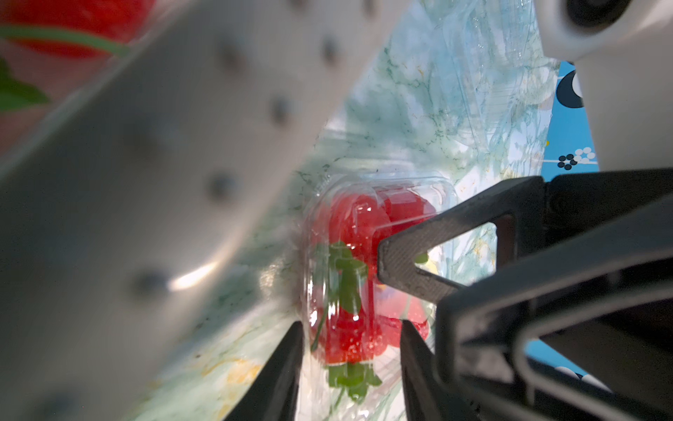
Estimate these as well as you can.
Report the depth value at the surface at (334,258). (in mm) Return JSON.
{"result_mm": 101}
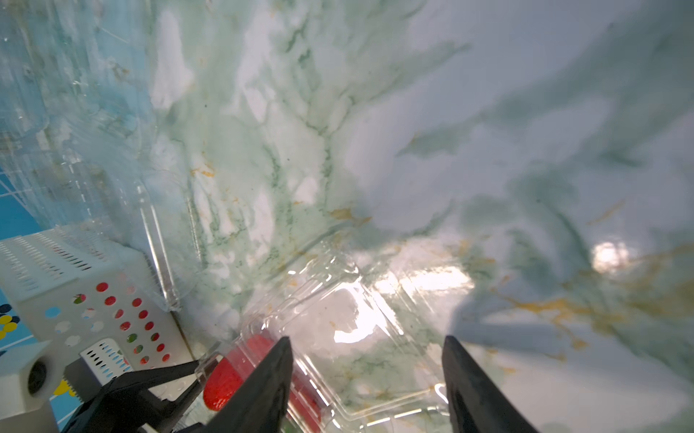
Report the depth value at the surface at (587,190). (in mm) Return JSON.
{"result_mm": 60}
